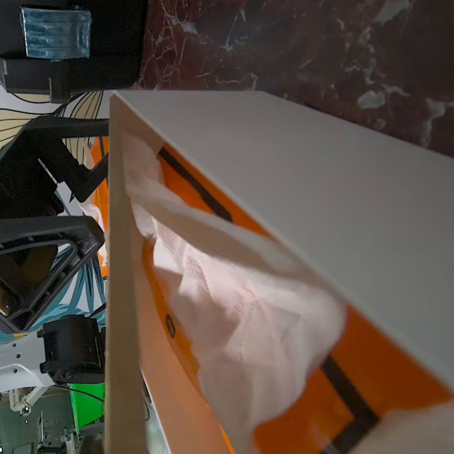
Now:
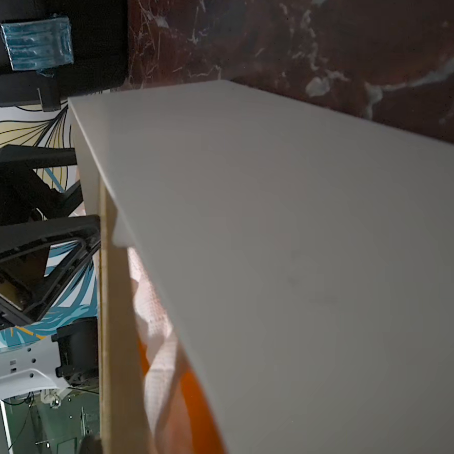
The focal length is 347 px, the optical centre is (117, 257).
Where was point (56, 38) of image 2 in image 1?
[75, 30]
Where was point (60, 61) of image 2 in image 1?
[75, 54]
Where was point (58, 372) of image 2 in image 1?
[42, 368]
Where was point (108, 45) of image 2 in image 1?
[124, 45]
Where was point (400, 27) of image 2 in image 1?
out of view
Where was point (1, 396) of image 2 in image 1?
out of view
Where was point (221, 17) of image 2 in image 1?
[263, 27]
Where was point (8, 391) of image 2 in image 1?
out of view
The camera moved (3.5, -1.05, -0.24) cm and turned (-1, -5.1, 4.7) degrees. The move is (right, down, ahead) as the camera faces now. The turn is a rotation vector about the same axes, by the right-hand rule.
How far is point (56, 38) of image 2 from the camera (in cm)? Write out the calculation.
Match in image 1: (75, 30)
Lens distortion: small, but non-square pixels can throw off triangulation
Estimated depth ≈ 37.2 cm
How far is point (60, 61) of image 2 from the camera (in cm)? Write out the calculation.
Match in image 1: (75, 54)
Lens distortion: small, but non-square pixels can throw off triangulation
Estimated depth ≈ 39.1 cm
